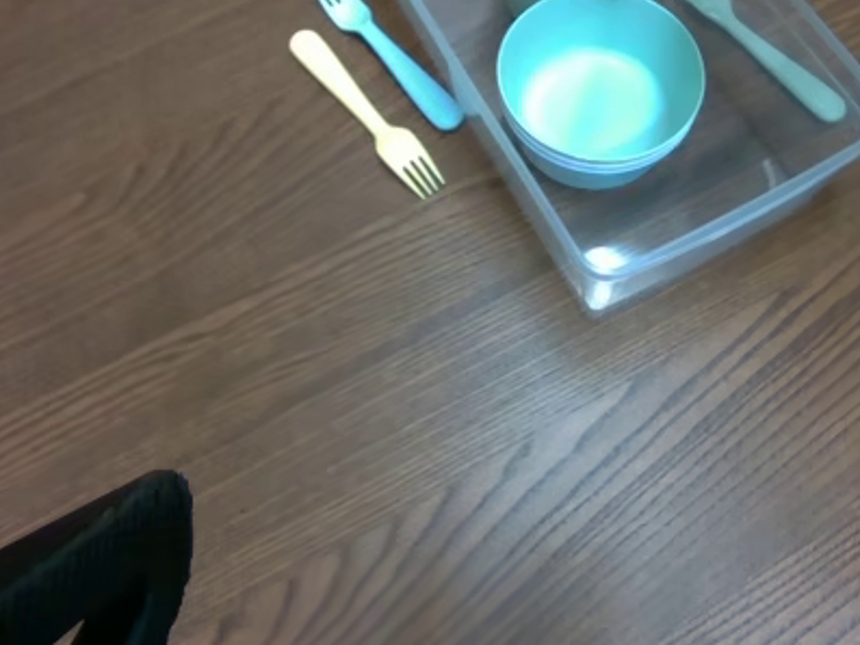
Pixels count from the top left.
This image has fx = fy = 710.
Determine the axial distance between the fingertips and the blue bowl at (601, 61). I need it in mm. 395 millimetres
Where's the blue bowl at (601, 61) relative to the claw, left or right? right
